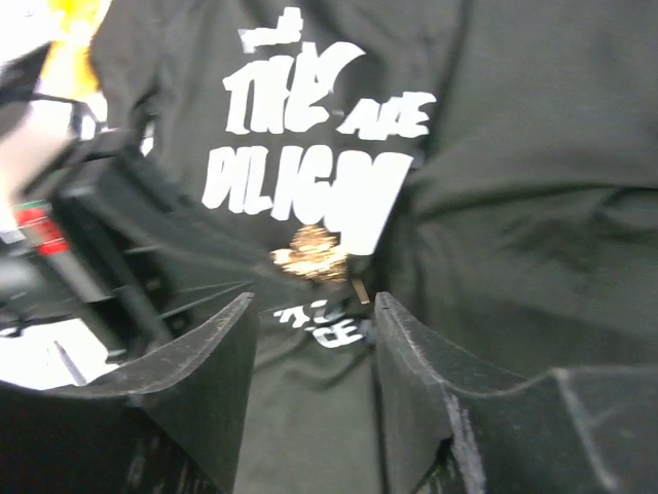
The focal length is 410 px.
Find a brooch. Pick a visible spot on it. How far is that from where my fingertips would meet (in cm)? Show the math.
Where the fingertips would meet: pixel (315, 302), depth ≈ 14.9 cm
Brooch: pixel (309, 258), depth ≈ 19.5 cm
Forward = object depth - fingertip depth = 19.5 - 14.9 = 4.6 cm
Right of the fingertips ≈ -0.4 cm
Down from the fingertips ≈ -1.5 cm
Total distance = sqrt(forward^2 + right^2 + down^2) = sqrt(4.6^2 + (-0.4)^2 + (-1.5)^2) = 4.9 cm
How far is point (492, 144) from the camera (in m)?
0.153
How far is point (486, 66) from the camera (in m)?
0.165
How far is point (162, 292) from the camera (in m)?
0.183
